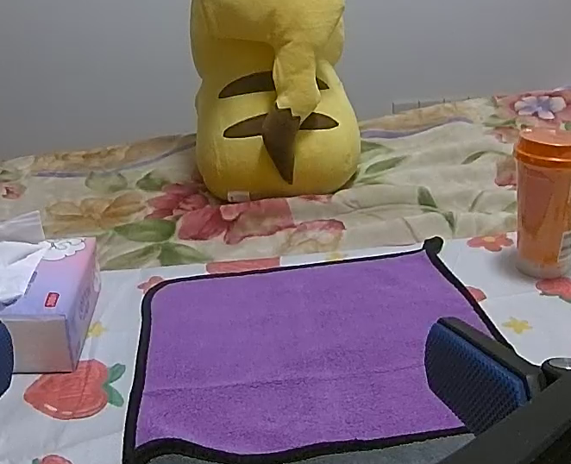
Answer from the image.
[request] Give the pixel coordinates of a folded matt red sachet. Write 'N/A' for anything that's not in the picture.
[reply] N/A
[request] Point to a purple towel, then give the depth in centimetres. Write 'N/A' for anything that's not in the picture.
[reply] column 296, row 347, 51.7 centimeters
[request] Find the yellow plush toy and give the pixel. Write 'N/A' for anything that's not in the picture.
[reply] column 270, row 87
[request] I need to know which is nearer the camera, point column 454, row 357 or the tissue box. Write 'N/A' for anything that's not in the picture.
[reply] Point column 454, row 357.
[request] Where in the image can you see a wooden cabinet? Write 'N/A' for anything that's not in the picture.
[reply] N/A
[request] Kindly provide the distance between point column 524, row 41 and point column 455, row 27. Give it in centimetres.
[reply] 25.8 centimeters.
